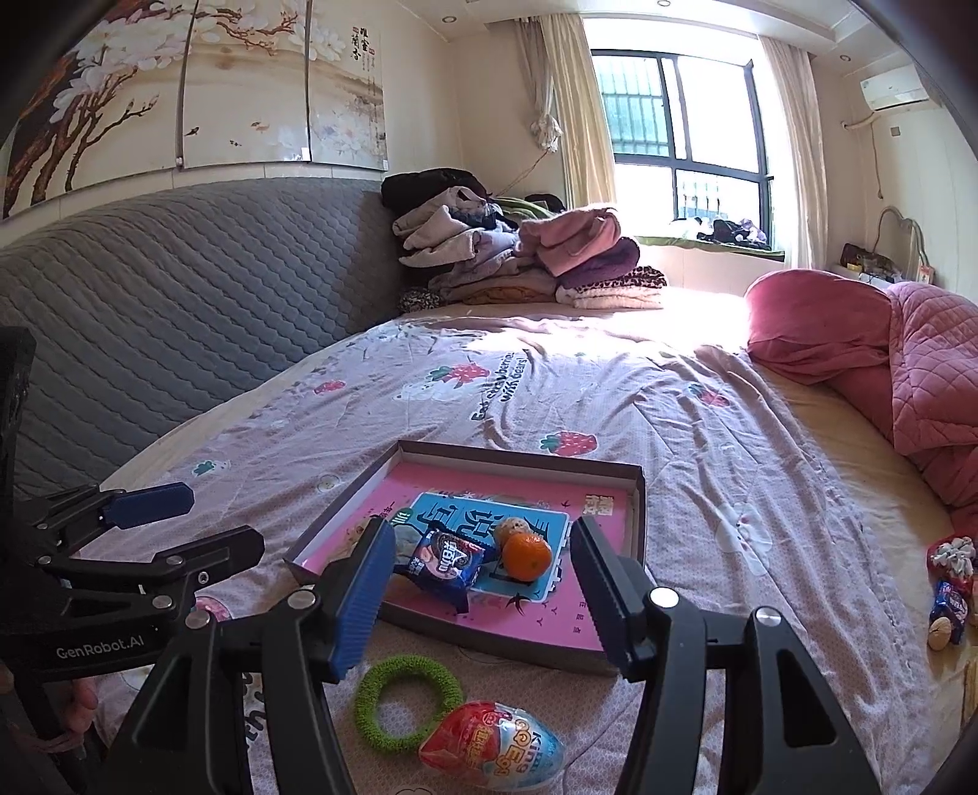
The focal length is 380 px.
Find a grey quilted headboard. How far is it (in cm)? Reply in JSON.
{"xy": [266, 271], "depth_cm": 84.0}
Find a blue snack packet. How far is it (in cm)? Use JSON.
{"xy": [443, 567], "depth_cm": 28.0}
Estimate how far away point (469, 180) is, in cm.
128.3
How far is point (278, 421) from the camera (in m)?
0.603
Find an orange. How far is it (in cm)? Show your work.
Location: (527, 556)
Endpoints: (504, 545), (547, 567)
Apparent span = √((547 - 504)² + (567 - 545)²) = 48 px
True span ≈ 4.0 cm
Depth = focal length · true span / apparent span = 380 · 4.0 / 48 = 31.7 cm
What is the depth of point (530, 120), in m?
2.046
